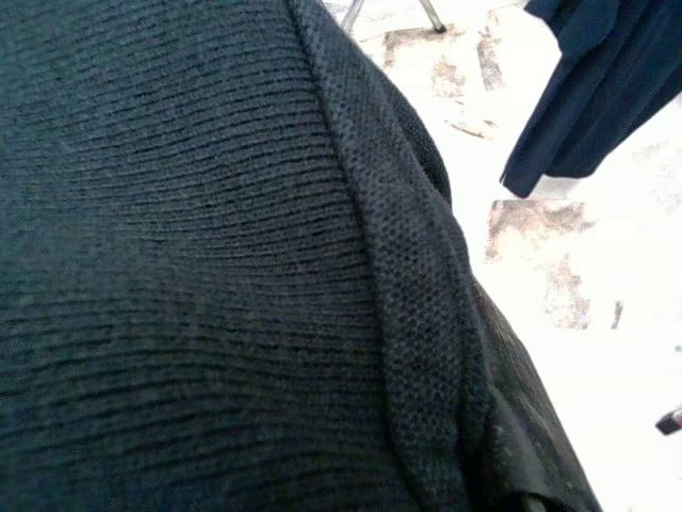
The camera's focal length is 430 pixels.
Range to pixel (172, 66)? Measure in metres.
Its depth is about 0.068 m.
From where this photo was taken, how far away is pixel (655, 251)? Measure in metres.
It's about 0.866 m away.
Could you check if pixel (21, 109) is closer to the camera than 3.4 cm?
No
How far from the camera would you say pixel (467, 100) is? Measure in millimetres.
Close to 1070 mm.
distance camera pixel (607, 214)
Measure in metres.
It's 0.908 m away.
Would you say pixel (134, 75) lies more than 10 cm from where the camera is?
No
